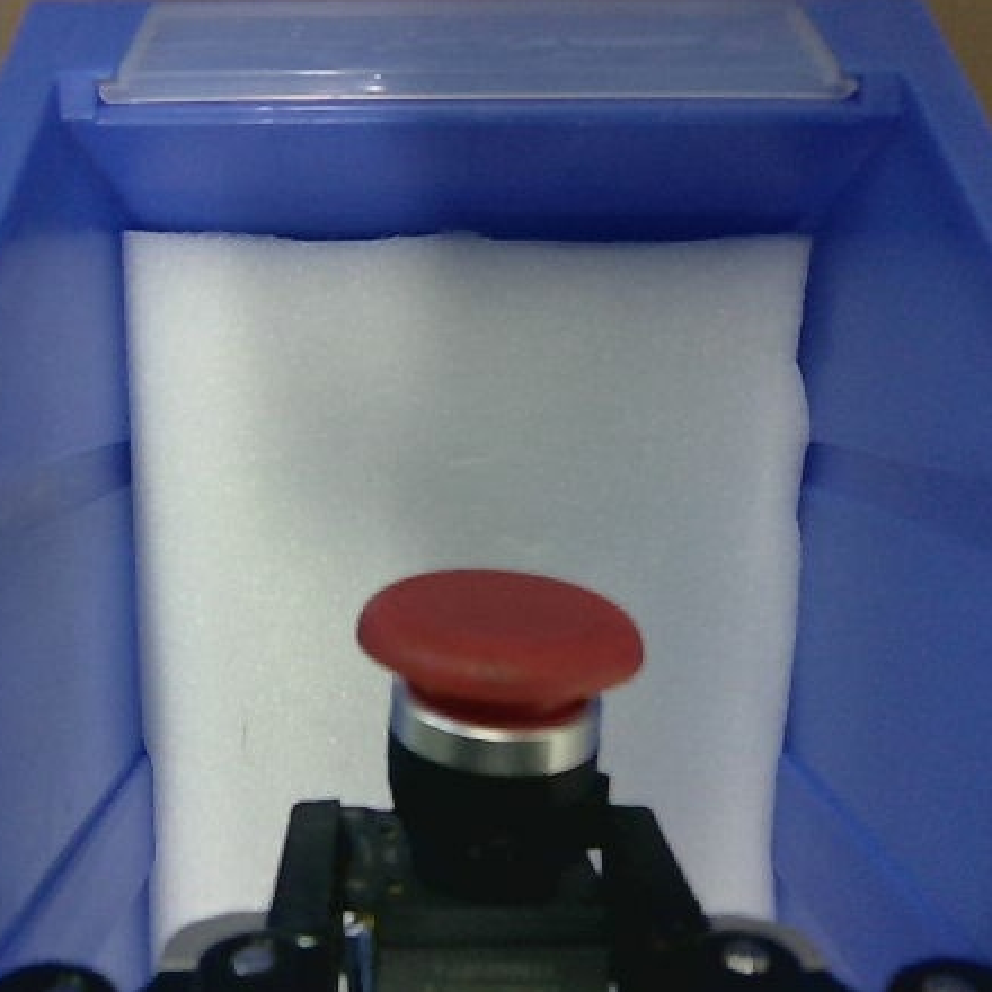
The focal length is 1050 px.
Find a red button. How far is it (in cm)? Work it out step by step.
Pixel: (506, 650)
Opposite edges: (364, 648), (641, 648)
Size in pixels = 641 - 364 = 277 px
Real size: about 3.7 cm
Depth = focal length * real size / size in pixels = 1050 * 3.7 / 277 = 14.0 cm
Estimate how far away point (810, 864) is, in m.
0.258
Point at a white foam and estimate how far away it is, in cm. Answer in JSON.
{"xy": [366, 413], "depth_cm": 26.5}
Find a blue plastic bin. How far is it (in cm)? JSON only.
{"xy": [948, 765], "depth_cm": 19.7}
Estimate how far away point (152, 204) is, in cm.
25.1
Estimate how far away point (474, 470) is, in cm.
26.7
